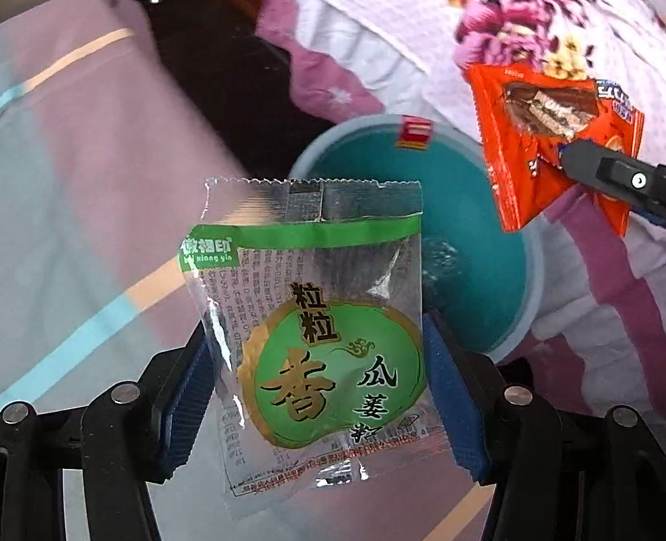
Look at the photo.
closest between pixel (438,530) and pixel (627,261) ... Pixel (438,530).
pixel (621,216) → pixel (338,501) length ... 19.7 cm.
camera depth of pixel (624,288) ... 34.6 cm.
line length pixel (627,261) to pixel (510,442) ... 38.0 cm.
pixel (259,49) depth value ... 93.1 cm.
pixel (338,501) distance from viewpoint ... 17.5 cm.
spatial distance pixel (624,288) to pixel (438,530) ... 33.3 cm.
